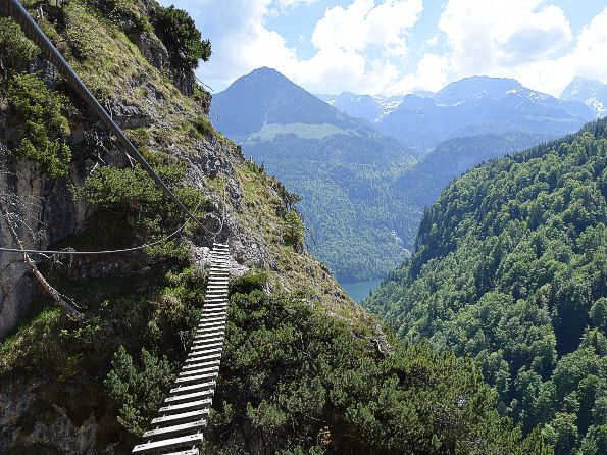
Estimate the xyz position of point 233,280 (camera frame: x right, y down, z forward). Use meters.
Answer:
(-3.15, 2.37, 19.78)

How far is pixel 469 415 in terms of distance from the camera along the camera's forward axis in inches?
650

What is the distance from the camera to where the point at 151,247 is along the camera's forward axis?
61.5 ft

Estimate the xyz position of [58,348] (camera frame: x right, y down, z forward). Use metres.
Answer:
(-8.87, 4.40, 16.29)

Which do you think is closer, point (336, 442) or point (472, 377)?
point (336, 442)

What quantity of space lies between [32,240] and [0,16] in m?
9.31

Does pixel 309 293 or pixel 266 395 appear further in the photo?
pixel 309 293

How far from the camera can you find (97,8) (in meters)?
27.7

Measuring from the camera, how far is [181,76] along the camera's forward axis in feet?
112

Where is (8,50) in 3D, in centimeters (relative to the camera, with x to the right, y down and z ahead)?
(-1162, -699, 1782)

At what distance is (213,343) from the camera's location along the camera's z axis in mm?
15202

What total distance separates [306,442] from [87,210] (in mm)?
13415

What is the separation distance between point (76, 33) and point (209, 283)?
15550 mm

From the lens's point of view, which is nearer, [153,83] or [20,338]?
[20,338]

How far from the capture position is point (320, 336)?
17954 mm

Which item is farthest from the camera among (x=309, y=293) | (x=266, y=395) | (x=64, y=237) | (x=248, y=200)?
(x=248, y=200)

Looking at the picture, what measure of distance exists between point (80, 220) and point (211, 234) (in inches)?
230

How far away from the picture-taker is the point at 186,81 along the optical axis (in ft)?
115

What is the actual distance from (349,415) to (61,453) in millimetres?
10138

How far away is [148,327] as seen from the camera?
16918 millimetres

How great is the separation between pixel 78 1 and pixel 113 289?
18.9m

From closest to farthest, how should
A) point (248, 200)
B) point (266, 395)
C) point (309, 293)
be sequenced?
point (266, 395) → point (309, 293) → point (248, 200)

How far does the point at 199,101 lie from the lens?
3648 centimetres
